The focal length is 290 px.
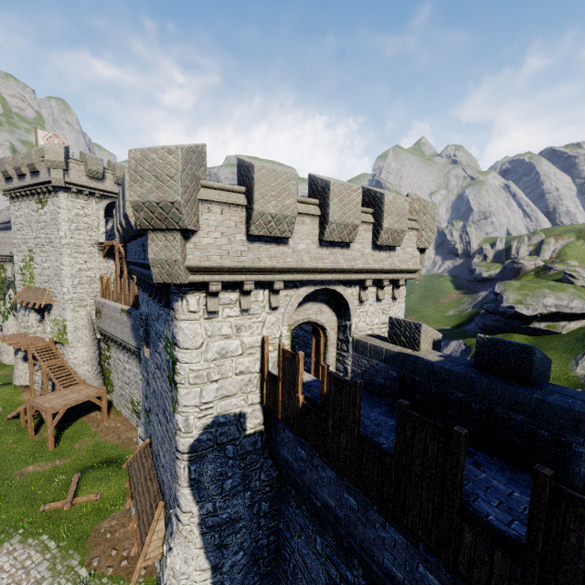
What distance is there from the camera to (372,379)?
34.7 feet

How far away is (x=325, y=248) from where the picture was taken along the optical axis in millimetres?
9742

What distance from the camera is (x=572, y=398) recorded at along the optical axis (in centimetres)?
654

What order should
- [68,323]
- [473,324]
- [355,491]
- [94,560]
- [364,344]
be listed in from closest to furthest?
[355,491]
[364,344]
[94,560]
[68,323]
[473,324]

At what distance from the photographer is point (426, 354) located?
947 cm

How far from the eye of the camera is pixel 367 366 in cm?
1074

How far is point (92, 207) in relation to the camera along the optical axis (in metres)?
27.6

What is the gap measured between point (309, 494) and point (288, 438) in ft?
4.85

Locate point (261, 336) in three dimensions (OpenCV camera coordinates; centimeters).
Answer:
(-98, 141, 932)

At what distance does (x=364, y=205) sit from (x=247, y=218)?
5208 mm

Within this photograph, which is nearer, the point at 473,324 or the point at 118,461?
the point at 118,461

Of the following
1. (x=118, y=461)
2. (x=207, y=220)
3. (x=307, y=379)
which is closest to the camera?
(x=207, y=220)

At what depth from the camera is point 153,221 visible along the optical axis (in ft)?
23.0

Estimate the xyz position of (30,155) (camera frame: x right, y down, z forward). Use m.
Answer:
(-22.37, -11.67, 24.98)

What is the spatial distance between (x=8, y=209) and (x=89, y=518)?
91361 millimetres

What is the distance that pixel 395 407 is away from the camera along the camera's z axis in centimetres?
942

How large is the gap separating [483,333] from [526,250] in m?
37.1

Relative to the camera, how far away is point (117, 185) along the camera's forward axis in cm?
2898

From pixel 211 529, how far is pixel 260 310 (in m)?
6.72

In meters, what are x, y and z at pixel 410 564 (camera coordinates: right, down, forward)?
(2.11, 4.85, 5.21)

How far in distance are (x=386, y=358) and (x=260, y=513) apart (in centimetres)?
681

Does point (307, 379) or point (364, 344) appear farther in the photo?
point (364, 344)

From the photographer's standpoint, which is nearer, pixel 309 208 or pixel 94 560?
pixel 309 208
